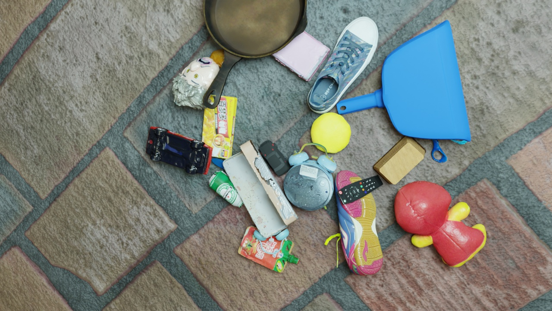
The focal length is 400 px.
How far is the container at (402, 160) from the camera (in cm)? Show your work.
Edges: (381, 177), (418, 143)
True span ≈ 11.3 cm
Span in the image = sqrt((418 - 381)^2 + (177 - 143)^2) = 50 px
Depth = focal length * true span / span in the image = 400 * 11.3 / 50 = 90.4 cm
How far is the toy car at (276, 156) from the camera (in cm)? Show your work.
Edges: (263, 142), (286, 172)
True span ≈ 9.3 cm
Span in the image = sqrt((286 - 263)^2 + (172 - 142)^2) = 38 px
Depth = focal length * true span / span in the image = 400 * 9.3 / 38 = 97.9 cm
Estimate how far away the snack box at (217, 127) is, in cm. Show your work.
Edges: (222, 96), (215, 157)
True span ≈ 15.3 cm
Span in the image = sqrt((222 - 215)^2 + (157 - 96)^2) = 61 px
Depth = focal length * true span / span in the image = 400 * 15.3 / 61 = 100.3 cm
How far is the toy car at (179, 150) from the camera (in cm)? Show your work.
Edges: (147, 140), (210, 162)
True span ≈ 16.9 cm
Span in the image = sqrt((210 - 147)^2 + (162 - 140)^2) = 67 px
Depth = focal length * true span / span in the image = 400 * 16.9 / 67 = 100.9 cm
